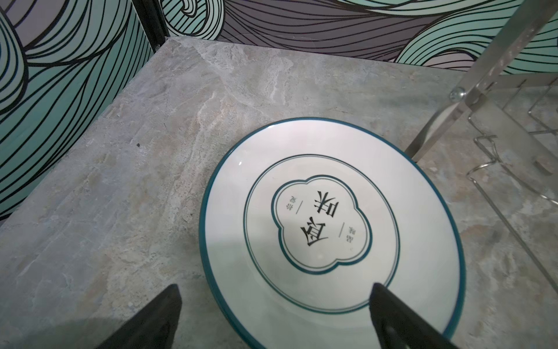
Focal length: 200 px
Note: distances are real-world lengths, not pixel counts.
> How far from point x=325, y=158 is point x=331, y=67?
The 3D distance between point x=331, y=67 and point x=325, y=158 comes to 186 mm.
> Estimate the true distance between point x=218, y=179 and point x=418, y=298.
Point x=218, y=179 and point x=418, y=298 sit about 169 mm from each other.
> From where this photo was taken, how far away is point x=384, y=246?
The estimated depth of point x=384, y=246 from the camera is 160 mm.
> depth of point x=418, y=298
Relative to the camera, point x=418, y=298 sits at a depth of 135 mm.
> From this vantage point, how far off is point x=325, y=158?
The distance from the camera to point x=325, y=158 is 207 mm.
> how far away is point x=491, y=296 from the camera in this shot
The estimated depth of point x=491, y=296 from the camera is 151 mm.
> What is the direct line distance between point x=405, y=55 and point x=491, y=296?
The Euclidean distance from point x=405, y=55 to point x=491, y=296 measures 372 mm.
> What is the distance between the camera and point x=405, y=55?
From the lens, point x=405, y=55 is about 361 mm away.
